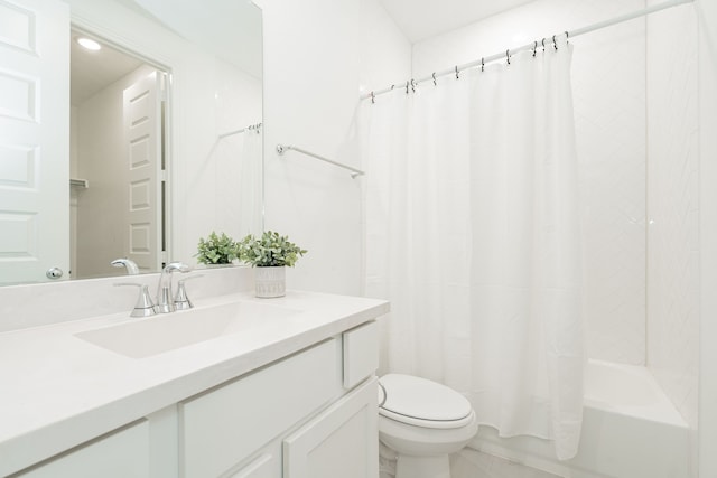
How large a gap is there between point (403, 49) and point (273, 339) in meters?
2.38

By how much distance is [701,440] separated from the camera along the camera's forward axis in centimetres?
111

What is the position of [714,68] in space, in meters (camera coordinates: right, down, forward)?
(1.12, -0.54, 1.04)

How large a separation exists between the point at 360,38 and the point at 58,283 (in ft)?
5.89

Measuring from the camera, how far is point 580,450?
141 centimetres

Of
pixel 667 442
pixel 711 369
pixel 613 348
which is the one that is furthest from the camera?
pixel 613 348

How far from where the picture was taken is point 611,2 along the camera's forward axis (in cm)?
187

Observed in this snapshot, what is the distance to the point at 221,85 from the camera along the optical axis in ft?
3.67

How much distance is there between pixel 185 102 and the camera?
101 cm

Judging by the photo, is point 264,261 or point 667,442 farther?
point 667,442

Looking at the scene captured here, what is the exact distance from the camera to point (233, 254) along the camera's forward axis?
3.73 ft

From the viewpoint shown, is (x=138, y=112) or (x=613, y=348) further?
(x=613, y=348)

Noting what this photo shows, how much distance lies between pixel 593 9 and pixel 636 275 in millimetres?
1536

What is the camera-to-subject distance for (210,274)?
41.4 inches

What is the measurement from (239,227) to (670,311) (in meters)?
1.81

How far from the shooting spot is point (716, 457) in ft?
3.41

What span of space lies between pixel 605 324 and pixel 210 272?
6.89ft

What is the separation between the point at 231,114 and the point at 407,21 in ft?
5.47

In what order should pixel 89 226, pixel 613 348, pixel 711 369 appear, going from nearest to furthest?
pixel 89 226 < pixel 711 369 < pixel 613 348

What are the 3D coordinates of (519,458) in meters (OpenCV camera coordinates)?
(0.74, 1.01, 1.53)

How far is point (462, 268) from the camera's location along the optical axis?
1572 mm

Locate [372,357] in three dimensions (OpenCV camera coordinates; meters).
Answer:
(0.04, 0.33, 0.92)

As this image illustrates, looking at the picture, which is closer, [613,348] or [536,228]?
[536,228]
